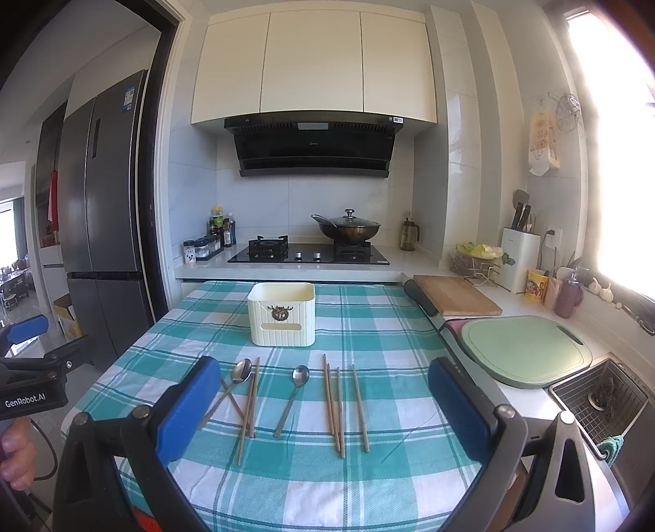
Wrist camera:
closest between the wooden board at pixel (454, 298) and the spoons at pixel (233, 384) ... spoons
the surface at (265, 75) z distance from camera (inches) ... 35.4
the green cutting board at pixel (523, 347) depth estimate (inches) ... 17.1
